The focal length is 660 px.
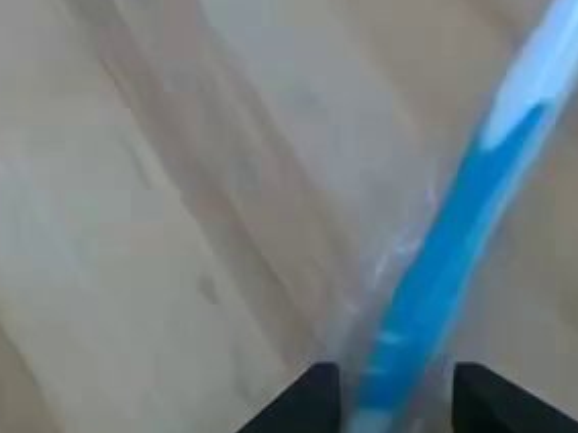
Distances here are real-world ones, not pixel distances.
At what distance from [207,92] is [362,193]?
0.04 m

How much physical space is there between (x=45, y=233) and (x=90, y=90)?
1.16 inches

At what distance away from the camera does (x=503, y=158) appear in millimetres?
120

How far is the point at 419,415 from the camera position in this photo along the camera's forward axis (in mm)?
107

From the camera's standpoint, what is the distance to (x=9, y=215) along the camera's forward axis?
124mm

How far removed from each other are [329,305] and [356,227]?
0.01m

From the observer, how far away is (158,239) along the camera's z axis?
0.398 feet

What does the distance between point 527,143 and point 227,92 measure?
5.8 centimetres

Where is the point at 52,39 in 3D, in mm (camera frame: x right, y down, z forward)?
(-47, -35, 137)

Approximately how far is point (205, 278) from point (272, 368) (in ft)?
0.07

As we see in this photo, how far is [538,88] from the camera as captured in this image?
12.4cm

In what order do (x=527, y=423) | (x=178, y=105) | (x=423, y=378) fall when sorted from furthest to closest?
(x=178, y=105) > (x=423, y=378) > (x=527, y=423)

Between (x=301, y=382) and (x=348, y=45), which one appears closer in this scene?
(x=301, y=382)

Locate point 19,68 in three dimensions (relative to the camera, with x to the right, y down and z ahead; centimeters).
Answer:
(-5.2, -2.9, 13.5)

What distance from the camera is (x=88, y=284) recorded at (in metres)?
0.12

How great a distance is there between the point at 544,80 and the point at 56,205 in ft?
0.31

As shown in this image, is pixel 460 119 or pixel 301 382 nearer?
pixel 301 382

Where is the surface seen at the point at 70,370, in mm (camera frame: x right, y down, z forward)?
(-37, 27, 114)

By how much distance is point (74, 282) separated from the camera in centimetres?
11.9

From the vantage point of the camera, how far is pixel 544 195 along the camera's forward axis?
120 millimetres

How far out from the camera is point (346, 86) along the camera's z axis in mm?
130

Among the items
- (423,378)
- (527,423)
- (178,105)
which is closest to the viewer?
(527,423)
